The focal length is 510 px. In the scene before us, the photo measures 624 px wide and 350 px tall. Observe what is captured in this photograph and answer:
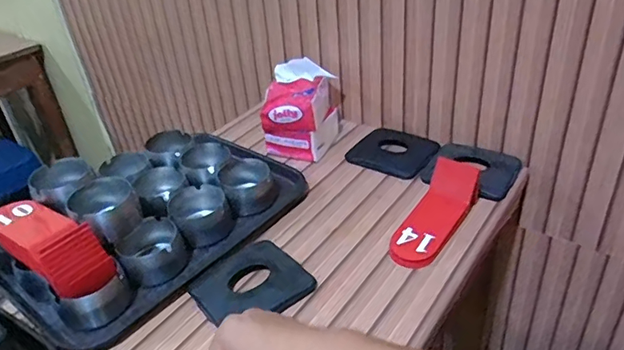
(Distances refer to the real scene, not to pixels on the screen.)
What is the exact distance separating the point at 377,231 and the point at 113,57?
3.355 feet

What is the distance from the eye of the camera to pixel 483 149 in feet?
2.65

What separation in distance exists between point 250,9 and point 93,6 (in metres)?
0.56

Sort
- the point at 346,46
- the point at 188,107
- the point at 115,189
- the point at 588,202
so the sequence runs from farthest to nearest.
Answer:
the point at 188,107 → the point at 346,46 → the point at 588,202 → the point at 115,189

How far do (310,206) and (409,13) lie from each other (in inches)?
13.41

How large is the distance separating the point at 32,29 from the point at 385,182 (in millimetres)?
1278

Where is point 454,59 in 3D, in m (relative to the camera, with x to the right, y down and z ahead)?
(0.221, -0.180, 0.787)

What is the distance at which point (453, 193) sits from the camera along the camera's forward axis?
2.294ft

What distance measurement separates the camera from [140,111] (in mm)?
1429

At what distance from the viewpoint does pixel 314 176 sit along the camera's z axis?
82.2 centimetres

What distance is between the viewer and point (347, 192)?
31.42 inches

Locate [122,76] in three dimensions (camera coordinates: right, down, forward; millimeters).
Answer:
(-523, -273, 1397)

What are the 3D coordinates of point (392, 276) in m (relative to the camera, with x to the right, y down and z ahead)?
(0.099, 0.124, 0.620)

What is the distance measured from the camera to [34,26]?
4.937 ft

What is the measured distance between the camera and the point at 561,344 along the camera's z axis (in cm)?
93.8

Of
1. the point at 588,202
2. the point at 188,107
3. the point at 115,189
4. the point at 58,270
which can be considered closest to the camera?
the point at 58,270

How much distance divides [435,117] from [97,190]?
1.772ft

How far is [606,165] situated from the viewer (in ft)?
2.47

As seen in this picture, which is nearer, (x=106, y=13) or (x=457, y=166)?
(x=457, y=166)

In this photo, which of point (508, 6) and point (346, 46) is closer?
point (508, 6)

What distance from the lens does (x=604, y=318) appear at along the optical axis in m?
0.88

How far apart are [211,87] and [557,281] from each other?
0.83 metres

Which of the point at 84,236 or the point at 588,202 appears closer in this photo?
the point at 84,236
